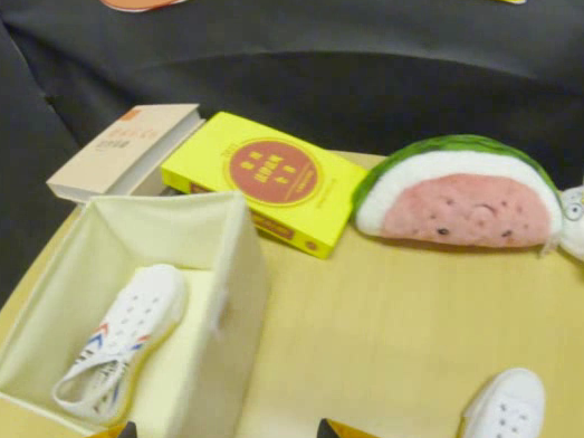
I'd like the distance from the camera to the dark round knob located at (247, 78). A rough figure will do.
I can't find the dark round knob in this picture.
What's the as-the-crow-flies distance from the tabletop located at (404, 332) to point (446, 257)? A rough figure will do.
That's roughly 14 centimeters.
Find the open storage box. Give the pixel, then the depth in centimeters.
(225, 354), 27 centimeters
